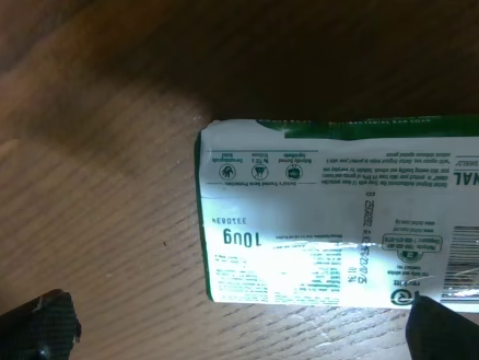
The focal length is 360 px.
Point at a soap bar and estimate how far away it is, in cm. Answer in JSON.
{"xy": [364, 212], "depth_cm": 9.4}
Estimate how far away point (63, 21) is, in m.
0.115
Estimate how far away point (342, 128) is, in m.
0.094
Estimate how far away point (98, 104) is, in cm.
12.4
